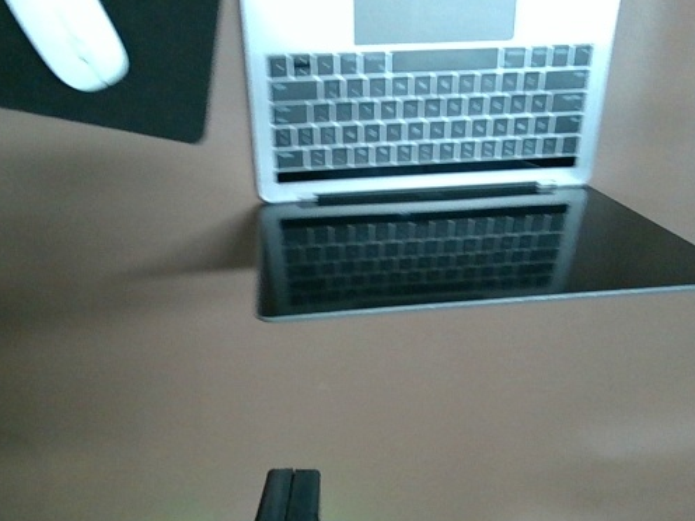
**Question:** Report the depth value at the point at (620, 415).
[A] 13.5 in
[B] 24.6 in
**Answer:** [B] 24.6 in

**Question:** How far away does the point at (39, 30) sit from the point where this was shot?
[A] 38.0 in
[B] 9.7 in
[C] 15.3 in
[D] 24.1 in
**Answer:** [C] 15.3 in

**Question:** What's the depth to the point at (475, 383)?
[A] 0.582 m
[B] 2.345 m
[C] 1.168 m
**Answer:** [A] 0.582 m

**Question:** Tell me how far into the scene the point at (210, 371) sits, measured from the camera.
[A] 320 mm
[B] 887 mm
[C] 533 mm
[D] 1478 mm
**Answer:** [C] 533 mm

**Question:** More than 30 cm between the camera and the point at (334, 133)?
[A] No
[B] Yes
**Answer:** [B] Yes

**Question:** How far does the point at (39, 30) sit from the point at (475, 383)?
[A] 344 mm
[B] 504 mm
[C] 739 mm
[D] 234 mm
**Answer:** [B] 504 mm

